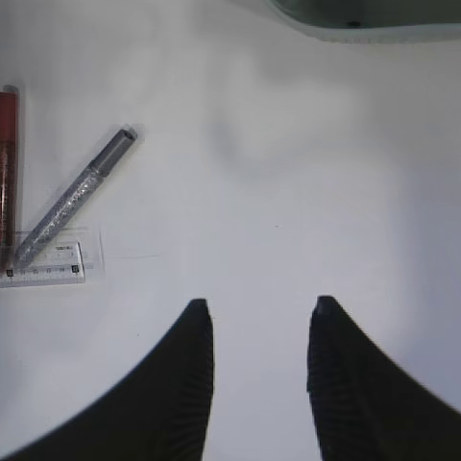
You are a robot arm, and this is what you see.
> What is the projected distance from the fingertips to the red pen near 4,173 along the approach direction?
21.4 cm from the fingertips.
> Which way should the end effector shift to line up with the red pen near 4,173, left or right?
Easy: left.
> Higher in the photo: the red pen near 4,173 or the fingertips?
In the photo, the red pen near 4,173 appears higher than the fingertips.
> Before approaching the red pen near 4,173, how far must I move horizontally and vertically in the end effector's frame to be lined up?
It's 17.1 cm left and 3.8 cm down in the gripper's frame.
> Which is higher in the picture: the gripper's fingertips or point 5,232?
In the picture, point 5,232 appears higher than the gripper's fingertips.
